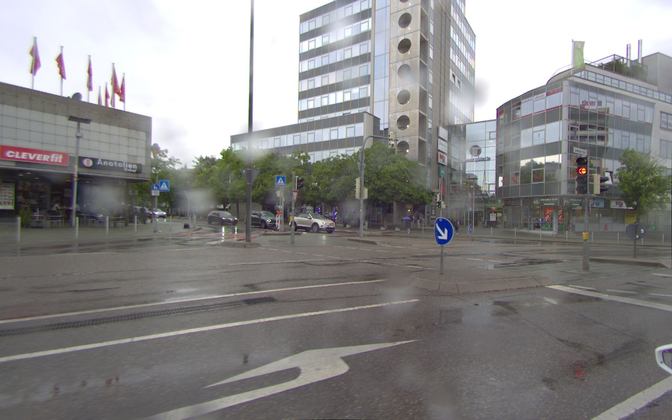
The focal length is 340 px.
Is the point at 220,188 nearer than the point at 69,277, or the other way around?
the point at 69,277

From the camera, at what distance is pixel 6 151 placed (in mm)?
19673

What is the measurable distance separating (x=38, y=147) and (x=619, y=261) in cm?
2970

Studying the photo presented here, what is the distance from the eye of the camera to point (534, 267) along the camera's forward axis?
9.96m

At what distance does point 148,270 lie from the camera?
788cm

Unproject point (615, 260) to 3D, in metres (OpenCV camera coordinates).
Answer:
(9.58, 1.61, 11.91)

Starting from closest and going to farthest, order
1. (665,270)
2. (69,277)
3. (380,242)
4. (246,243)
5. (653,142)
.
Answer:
(69,277)
(665,270)
(246,243)
(380,242)
(653,142)

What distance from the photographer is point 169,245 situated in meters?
12.3

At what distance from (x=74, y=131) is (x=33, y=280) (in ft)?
56.1

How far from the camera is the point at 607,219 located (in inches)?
1729

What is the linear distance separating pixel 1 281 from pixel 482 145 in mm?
56975

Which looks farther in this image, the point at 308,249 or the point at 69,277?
the point at 308,249

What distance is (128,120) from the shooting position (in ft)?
82.0

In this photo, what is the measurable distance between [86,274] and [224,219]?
2977 cm

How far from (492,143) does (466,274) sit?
52.1 m

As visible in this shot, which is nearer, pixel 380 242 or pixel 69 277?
pixel 69 277

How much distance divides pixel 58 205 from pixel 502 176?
180 feet

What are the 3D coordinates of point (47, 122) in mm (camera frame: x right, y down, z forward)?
(-17956, -5344, 21233)

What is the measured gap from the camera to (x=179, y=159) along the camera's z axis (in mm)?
35397

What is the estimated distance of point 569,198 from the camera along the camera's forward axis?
1501 inches

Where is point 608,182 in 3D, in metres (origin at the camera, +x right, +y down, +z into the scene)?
(31.83, -3.36, 40.65)

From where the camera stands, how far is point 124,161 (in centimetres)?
2474

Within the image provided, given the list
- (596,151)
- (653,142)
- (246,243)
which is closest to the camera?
(246,243)
